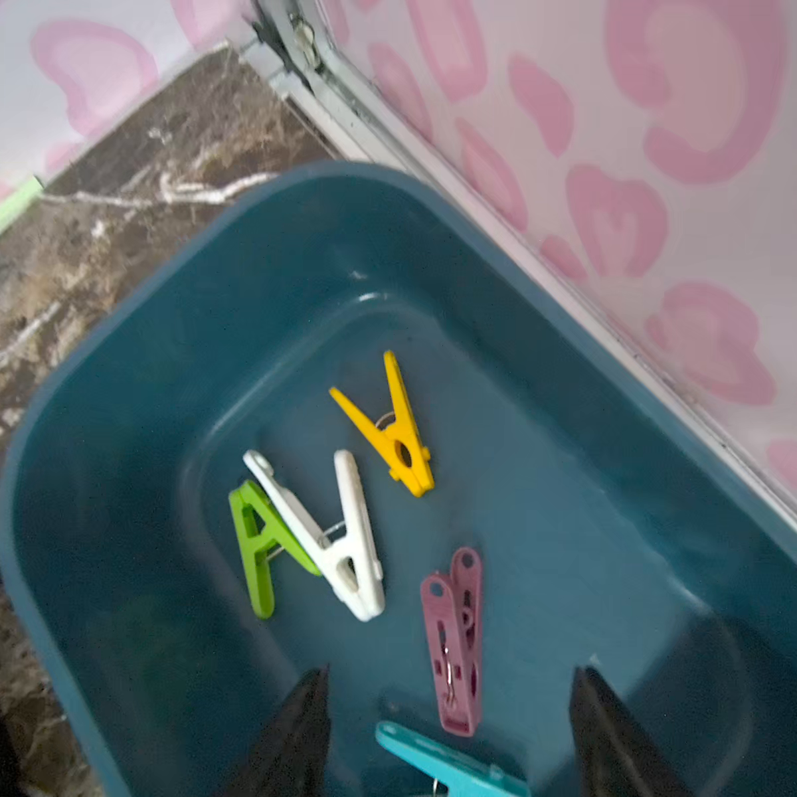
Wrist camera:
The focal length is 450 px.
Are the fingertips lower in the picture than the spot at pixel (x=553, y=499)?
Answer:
yes
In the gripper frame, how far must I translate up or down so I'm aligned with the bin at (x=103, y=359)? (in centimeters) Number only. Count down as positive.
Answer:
-3.5
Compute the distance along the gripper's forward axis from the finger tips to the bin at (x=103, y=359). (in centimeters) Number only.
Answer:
7.0
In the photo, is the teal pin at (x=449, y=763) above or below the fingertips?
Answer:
below
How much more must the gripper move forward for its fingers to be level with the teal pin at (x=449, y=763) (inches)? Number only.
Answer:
0.8
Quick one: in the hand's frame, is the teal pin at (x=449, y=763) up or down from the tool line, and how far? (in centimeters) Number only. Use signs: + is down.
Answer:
7.9
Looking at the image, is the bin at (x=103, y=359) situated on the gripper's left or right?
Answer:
left
